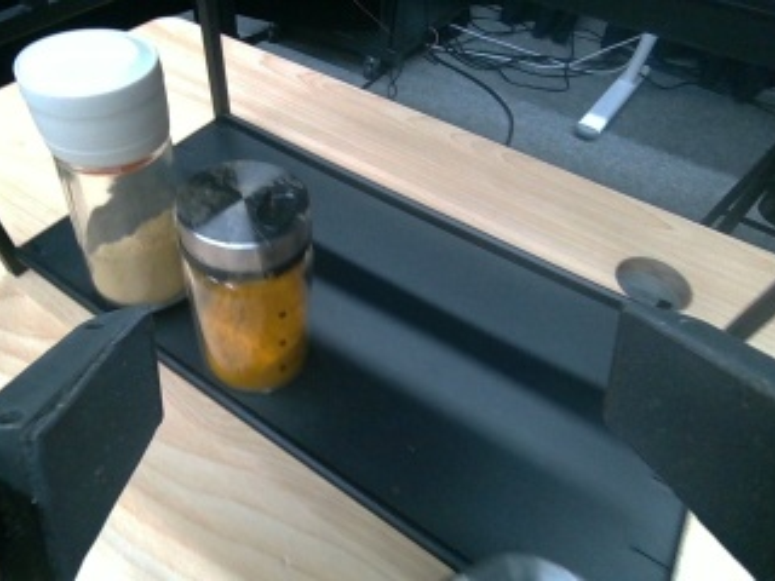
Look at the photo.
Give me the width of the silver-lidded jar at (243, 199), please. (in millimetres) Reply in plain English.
The span of the silver-lidded jar at (243, 199) from edge to edge is 48 mm.

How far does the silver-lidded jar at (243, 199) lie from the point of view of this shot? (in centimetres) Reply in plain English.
The estimated depth of the silver-lidded jar at (243, 199) from the camera is 20.2 cm.

